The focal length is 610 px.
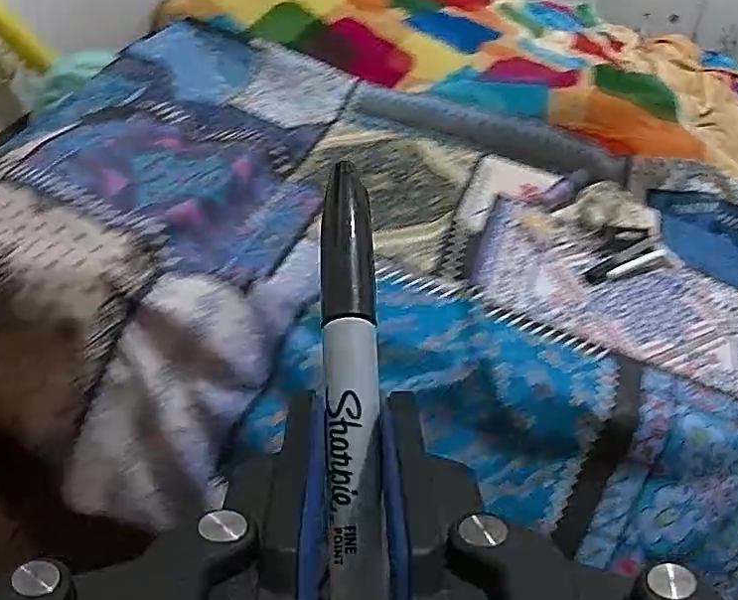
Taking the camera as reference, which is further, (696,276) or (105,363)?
(696,276)

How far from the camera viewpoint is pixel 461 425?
448mm

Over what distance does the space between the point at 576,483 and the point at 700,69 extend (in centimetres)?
117.6

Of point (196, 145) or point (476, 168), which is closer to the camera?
point (196, 145)

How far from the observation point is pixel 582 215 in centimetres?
61.0

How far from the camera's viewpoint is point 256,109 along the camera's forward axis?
0.781 meters

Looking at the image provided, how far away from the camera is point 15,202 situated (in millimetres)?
443

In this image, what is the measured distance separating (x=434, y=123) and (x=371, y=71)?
0.136 metres

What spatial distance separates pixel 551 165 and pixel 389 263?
349mm

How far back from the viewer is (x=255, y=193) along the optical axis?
55.6cm

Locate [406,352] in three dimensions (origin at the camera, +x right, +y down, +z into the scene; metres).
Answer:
(0.028, 0.039, 0.450)

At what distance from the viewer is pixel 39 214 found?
43.4 centimetres

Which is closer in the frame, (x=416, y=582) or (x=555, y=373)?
(x=416, y=582)

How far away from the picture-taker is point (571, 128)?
745 millimetres

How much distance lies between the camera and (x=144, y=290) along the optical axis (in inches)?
16.19

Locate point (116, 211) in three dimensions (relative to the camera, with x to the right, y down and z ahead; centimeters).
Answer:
(-20.2, -6.9, 45.6)

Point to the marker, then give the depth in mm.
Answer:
(353, 472), 111 mm

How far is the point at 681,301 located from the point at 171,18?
0.830 meters
